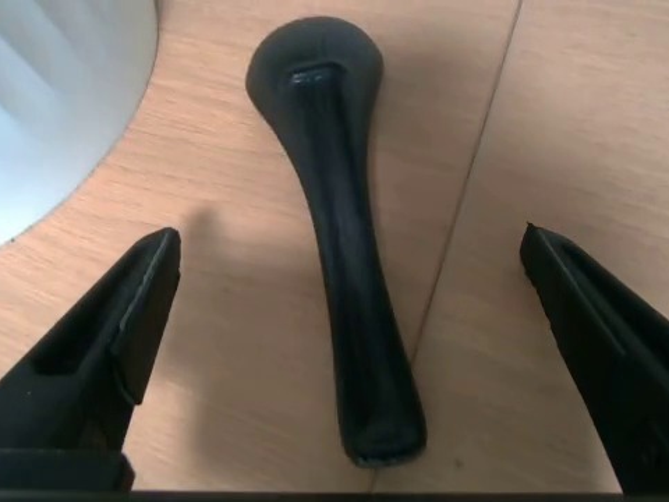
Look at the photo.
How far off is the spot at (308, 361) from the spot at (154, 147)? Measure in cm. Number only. 9.6
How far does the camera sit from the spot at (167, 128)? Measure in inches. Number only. 6.5
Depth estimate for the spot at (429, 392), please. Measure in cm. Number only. 14.3
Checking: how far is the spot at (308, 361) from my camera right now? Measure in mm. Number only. 148
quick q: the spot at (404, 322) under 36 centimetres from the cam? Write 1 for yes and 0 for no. 1
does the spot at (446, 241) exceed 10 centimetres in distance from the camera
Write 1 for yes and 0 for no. 1
